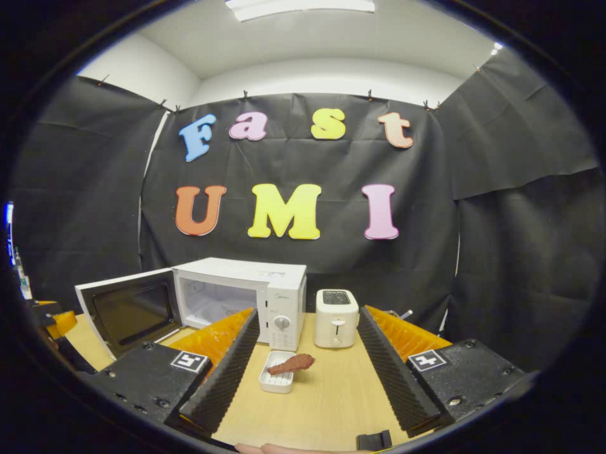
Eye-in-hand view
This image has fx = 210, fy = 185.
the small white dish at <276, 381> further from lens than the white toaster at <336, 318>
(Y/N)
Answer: N
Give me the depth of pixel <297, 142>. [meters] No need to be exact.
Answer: 1.03m
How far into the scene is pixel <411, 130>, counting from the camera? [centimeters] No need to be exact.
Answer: 96cm
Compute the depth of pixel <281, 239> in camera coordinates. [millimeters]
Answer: 979mm
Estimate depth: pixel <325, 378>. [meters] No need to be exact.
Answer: 0.37m
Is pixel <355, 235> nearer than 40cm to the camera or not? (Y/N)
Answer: N
